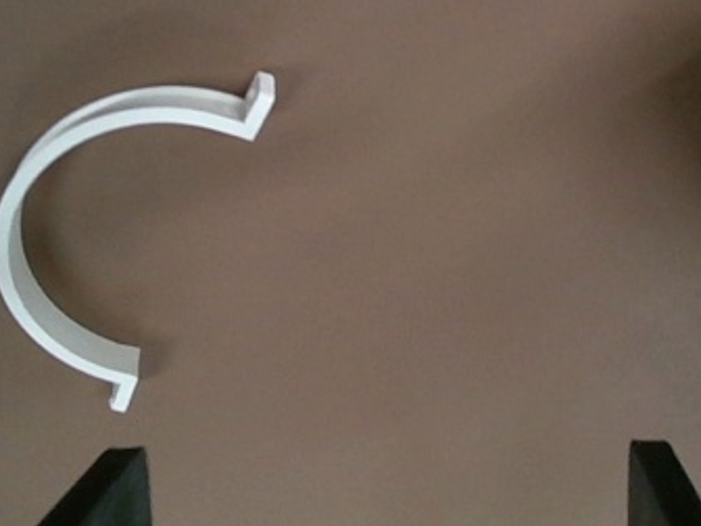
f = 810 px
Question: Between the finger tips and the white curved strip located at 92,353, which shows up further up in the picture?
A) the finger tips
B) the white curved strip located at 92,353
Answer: B)

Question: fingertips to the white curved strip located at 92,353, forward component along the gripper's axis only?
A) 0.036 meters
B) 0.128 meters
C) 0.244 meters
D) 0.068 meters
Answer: C)

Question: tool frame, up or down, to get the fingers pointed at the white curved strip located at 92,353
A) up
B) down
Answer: B)

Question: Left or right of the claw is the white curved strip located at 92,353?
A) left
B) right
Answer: A)

